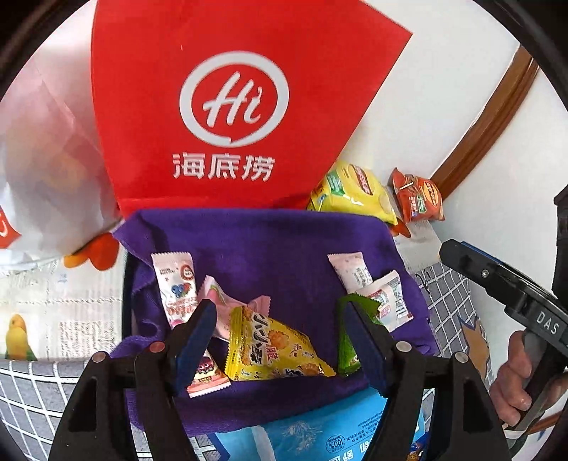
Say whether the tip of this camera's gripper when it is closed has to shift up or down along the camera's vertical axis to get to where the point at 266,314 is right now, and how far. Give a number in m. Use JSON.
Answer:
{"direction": "down", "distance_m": 0.028}

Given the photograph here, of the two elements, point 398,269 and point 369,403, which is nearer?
point 369,403

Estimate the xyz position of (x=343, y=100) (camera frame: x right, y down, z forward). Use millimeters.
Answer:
(53, -121, 147)

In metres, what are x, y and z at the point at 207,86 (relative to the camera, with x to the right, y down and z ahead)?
(-0.051, -0.112, 0.117)

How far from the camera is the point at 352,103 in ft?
0.49

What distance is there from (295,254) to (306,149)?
121 millimetres

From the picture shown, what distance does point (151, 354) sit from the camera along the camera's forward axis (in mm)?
64

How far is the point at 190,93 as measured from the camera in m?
0.12

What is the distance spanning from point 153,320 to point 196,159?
0.15 metres

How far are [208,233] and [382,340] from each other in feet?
0.66

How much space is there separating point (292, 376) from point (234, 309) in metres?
0.07

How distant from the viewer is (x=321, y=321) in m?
0.22

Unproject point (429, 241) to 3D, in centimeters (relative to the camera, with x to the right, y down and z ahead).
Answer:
(33.2, -1.0, 40.2)

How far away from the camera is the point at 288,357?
5.68 inches

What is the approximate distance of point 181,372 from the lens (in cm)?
6.5

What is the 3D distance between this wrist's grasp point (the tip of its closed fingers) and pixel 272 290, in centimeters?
9.6

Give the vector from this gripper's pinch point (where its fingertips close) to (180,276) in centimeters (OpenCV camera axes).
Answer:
(-7.8, -1.0, 2.9)

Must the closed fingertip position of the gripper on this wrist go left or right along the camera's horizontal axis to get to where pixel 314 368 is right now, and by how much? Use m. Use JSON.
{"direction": "right", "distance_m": 0.025}

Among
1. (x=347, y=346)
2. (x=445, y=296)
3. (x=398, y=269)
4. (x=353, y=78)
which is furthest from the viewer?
(x=445, y=296)

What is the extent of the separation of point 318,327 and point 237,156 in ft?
0.61

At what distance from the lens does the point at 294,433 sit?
109mm

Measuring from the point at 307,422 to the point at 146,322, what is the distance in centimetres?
15.1

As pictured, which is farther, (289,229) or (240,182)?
(289,229)

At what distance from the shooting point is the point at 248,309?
170 millimetres

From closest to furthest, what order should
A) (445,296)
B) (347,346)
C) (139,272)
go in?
(139,272) < (347,346) < (445,296)

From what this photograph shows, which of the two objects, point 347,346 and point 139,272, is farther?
point 347,346

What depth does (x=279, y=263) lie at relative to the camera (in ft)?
0.81
